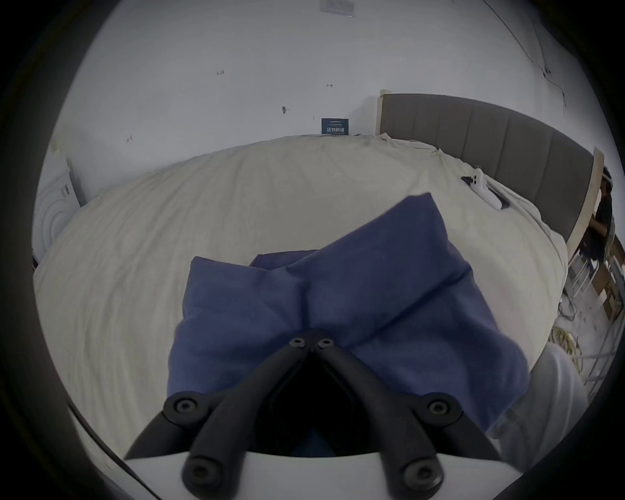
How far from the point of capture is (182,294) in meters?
0.148

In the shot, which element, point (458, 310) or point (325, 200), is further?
point (325, 200)

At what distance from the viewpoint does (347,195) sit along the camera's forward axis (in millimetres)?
292

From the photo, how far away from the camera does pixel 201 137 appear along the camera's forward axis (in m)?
0.787

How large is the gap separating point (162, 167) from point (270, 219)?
1.108 metres

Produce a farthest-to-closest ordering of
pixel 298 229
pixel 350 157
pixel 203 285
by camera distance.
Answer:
pixel 350 157 > pixel 298 229 > pixel 203 285

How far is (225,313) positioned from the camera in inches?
4.63

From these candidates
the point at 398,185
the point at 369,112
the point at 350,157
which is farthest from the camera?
the point at 369,112

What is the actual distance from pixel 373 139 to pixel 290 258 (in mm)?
845

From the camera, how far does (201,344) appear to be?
9.9 cm

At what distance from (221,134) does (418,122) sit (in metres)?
1.019

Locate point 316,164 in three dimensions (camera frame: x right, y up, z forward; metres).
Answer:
(0.007, 0.212, 0.422)

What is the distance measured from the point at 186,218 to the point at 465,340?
366 millimetres

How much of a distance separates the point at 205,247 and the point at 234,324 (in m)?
0.125

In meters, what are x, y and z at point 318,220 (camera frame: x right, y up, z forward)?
(0.007, 0.039, 0.236)

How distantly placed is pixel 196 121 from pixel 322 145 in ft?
2.499

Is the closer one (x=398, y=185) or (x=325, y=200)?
(x=325, y=200)

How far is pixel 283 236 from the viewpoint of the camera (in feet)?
0.695

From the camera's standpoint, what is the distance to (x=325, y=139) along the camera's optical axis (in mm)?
767

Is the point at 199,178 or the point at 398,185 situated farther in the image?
the point at 199,178

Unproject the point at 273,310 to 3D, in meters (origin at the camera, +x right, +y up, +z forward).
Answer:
(-0.027, -0.042, 0.123)

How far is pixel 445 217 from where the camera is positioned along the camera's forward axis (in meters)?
0.249

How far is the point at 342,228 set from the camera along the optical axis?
0.740ft
